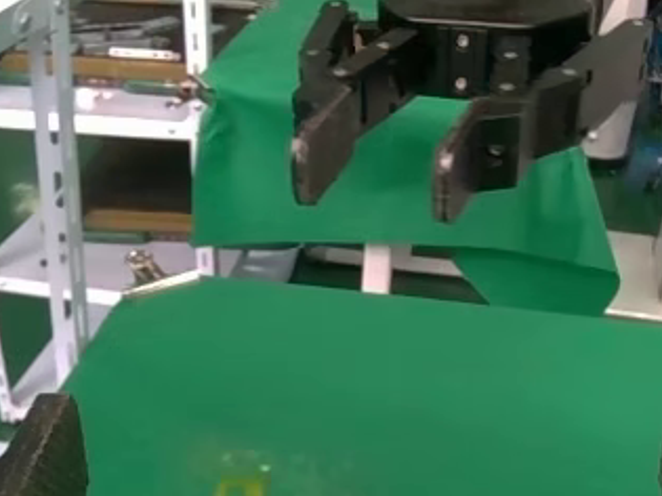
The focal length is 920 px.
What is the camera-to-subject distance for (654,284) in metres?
2.324

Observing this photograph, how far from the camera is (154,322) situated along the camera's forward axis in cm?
76.5

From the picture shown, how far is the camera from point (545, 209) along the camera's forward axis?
4.695 feet

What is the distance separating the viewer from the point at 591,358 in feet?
2.507

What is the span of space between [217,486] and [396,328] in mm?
248

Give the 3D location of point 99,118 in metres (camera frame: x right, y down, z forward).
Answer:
(-0.397, -0.218, 1.591)

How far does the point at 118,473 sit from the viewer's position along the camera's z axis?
59.5 centimetres

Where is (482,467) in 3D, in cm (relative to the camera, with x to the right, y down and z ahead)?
(10.5, 15.4, 62.8)

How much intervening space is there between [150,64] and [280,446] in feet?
3.919

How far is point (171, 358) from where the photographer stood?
2.364 ft

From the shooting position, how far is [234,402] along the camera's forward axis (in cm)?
67.4

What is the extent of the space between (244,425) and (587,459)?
247 mm

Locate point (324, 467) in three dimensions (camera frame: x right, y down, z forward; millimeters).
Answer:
(-5, 151, 616)

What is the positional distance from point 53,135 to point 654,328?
53.1 centimetres

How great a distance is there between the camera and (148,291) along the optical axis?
2.668 ft

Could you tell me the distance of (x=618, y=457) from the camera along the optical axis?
0.649m
